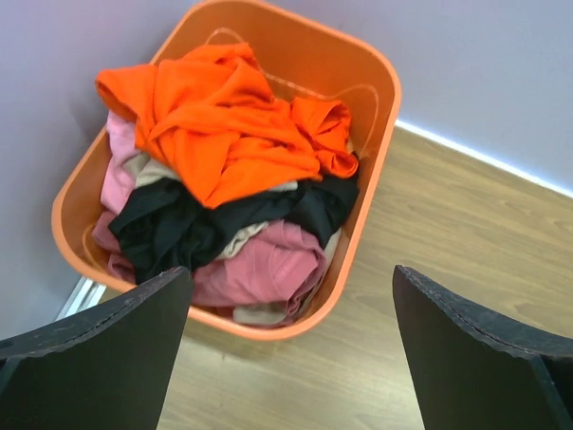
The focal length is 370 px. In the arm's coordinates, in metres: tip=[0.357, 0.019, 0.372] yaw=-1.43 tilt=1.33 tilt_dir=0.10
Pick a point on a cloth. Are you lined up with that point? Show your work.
Cloth: pixel (207, 116)
Going straight down, the gripper lands at: (262, 342)
Offset right in the picture ≈ -0.063 m
Offset up in the picture ≈ 0.195 m
Picture right, in the arm's axes = (cos(yaw), sin(yaw)) = (cos(-1.43), sin(-1.43)) = (0.140, -0.990)
Picture up, in the arm's axes = (-sin(yaw), cos(yaw)) = (0.990, 0.140)
Move = offset right × picture right + offset up × picture up = -0.063 × (0.140, -0.990) + 0.195 × (0.990, 0.140) = (0.184, 0.090) m
Target = tip + move = (0.357, 0.019) + (0.184, 0.090) = (0.541, 0.109) m
Length of the move = √(0.184² + 0.090²) = 0.205 m
Lined up (within 0.02 m)? 0.205 ≥ 0.02, so no
